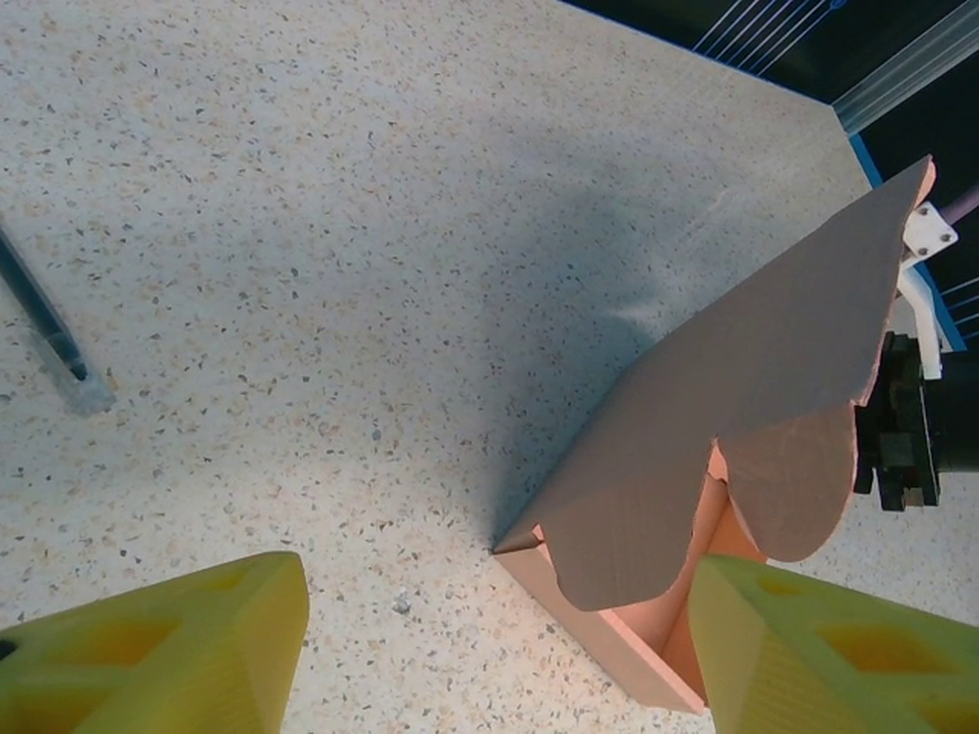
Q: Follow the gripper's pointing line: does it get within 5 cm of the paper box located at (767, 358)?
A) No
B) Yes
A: A
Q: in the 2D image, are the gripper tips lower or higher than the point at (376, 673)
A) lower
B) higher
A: B
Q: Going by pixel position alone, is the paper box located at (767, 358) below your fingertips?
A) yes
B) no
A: B
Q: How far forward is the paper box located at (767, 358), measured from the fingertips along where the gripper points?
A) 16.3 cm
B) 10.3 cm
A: B
